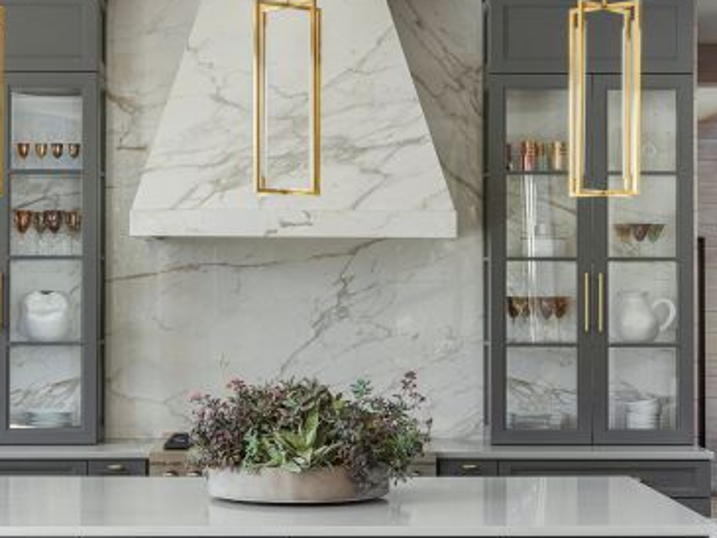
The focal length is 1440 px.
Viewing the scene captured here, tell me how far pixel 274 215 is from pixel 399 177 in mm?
513

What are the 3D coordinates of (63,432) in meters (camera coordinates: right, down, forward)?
(-1.18, 0.65, 5.74)

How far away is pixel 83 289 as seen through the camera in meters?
5.79

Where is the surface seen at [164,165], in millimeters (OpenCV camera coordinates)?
(-764, -405, 5650)

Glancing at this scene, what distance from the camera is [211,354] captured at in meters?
6.04

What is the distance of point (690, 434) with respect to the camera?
583 cm

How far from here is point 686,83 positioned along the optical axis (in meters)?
5.88

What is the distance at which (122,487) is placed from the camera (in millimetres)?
4220

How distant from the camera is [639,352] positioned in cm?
591

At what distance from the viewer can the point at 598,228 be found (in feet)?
19.3

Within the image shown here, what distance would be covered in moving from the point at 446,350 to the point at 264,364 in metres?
0.77

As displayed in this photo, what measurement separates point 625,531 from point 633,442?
2281 mm

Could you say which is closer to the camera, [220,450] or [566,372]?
[220,450]

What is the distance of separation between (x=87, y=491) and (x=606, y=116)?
2.77 m

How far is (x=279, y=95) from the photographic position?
5669 millimetres

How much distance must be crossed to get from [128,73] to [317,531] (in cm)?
298

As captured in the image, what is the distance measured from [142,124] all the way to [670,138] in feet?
7.14

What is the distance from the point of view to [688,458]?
5.65 metres

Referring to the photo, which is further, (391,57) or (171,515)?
(391,57)

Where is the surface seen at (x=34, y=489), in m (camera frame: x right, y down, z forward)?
(-0.94, 0.64, 4.19)
